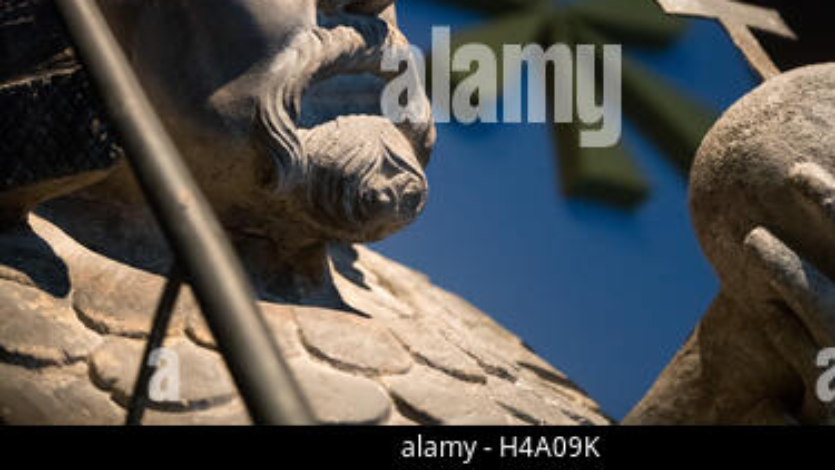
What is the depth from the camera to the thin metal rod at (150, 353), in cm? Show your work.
Edges: (178, 261), (129, 426)
Real span parallel to the image plane ≈ 8.1 cm
Span in the image = √((178 - 129)² + (426 - 261)²) = 172 px
Focal length ≈ 5020 px
Distance = focal length × real span / span in the image = 5020 × 8.1 / 172 = 236.4 cm
